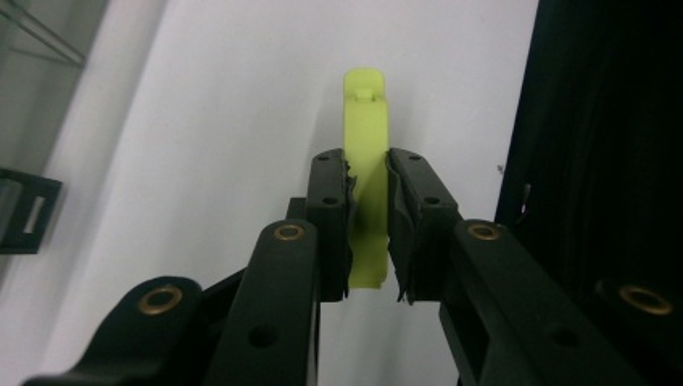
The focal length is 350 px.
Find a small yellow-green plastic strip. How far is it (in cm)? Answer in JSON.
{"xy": [366, 161], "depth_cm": 9.5}
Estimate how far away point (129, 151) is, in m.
0.133
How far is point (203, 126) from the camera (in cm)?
13.5
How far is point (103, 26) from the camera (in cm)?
13.9
